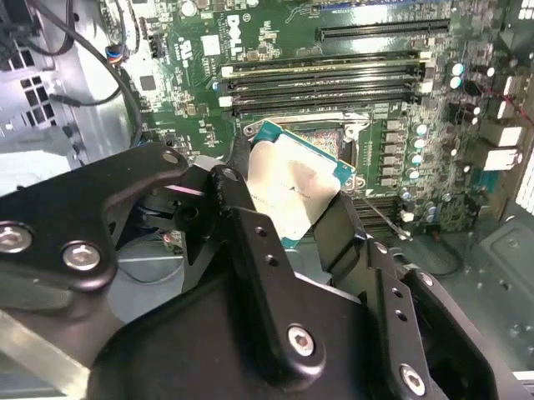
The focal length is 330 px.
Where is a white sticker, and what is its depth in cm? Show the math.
Position in the image: (210, 41)
Opposite edges: (209, 35), (212, 55)
Size in the image = sqrt((212 - 209)**2 + (55 - 35)**2) = 20 px
Actual size ~ 1.4 cm
Distance = focal length * actual size / size in the image = 330 * 1.4 / 20 = 23.1 cm
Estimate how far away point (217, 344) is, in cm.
6.2
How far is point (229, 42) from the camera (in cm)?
24.1
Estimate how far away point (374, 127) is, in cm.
27.3
